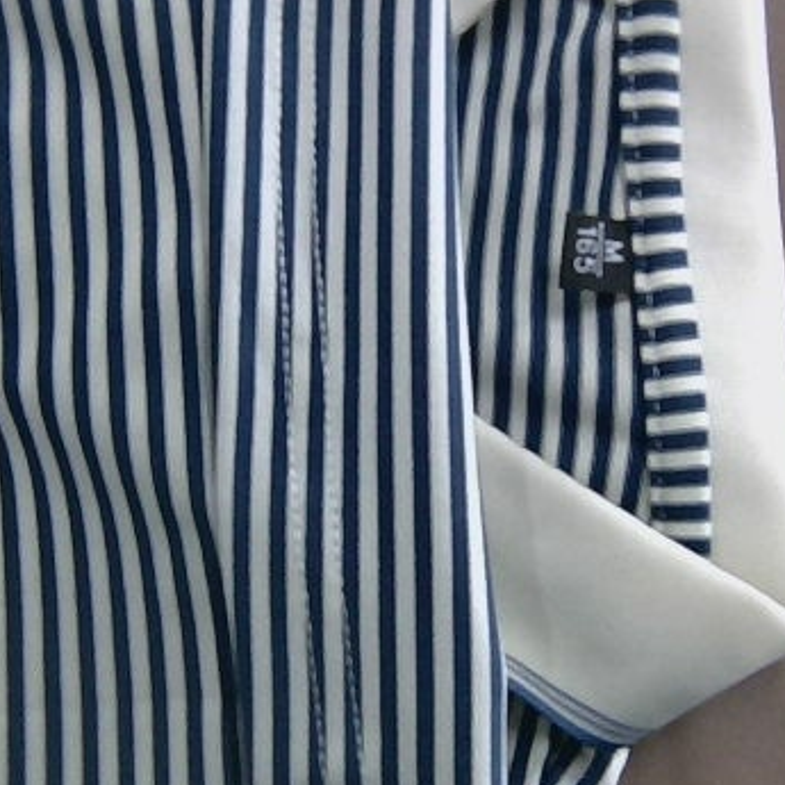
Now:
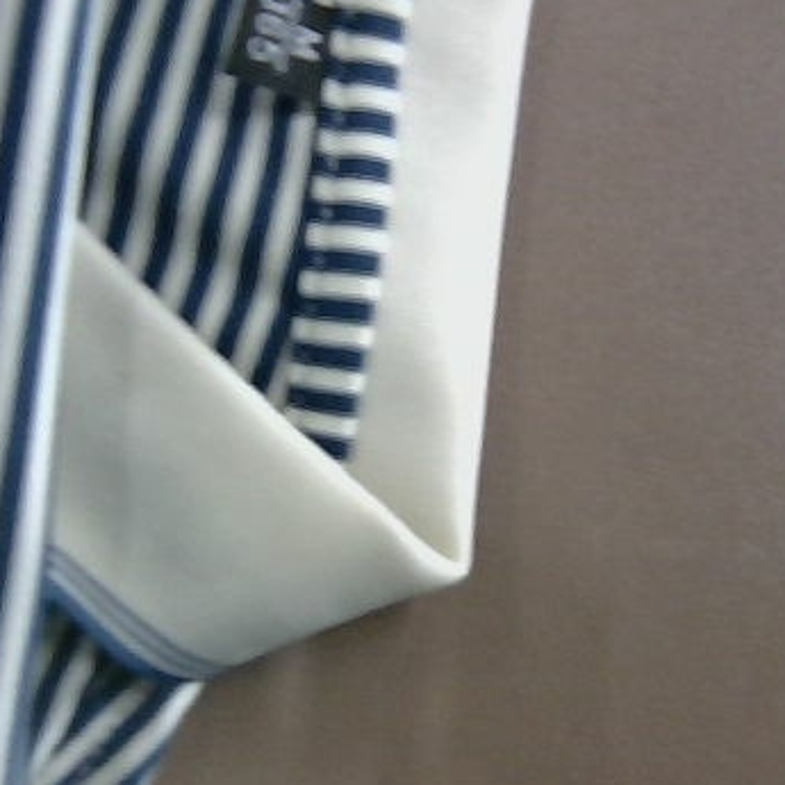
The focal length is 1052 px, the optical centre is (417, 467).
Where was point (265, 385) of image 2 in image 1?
[633, 508]
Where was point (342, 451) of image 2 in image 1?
[705, 548]
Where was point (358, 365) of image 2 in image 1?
[704, 480]
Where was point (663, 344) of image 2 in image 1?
out of view
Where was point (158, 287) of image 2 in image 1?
[540, 452]
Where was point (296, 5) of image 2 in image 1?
[601, 226]
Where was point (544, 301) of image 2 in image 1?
out of view
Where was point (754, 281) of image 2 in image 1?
out of view
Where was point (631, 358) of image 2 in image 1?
out of view
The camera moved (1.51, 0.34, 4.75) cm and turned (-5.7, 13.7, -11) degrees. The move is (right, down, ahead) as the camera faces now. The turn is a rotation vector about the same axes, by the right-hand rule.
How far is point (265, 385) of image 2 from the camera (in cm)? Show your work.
In image 1: (633, 508)
Lens distortion: small
Corrected for the turn = (633, 508) rotated by (5.7, -13.7, 11) degrees = (378, 419)
Disparity in x = 378 − 265 = 113 px
Pixels from centre = 378 − 417 = -39 px
Depth = (focal length × move right − pixels from centre × move ahead) ÷ disparity = (1052 × 1.51 − (-39) × 4.75) ÷ 113 = (1588.52 − (-185.25)) ÷ 113 = 1773.77 ÷ 113 = 15.7 cm
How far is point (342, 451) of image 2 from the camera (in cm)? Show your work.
In image 1: (705, 548)
Lens distortion: small
Corrected for the turn = (705, 548) rotated by (5.7, -13.7, 11) degrees = (437, 470)
Disparity in x = 437 − 342 = 95 px
Pixels from centre = 437 − 417 = 20 px
Depth = (focal length × move right − pixels from centre × move ahead) ÷ disparity = (1052 × 1.51 − 20 × 4.75) ÷ 95 = (1588.52 − 95) ÷ 95 = 1493.52 ÷ 95 = 15.7 cm
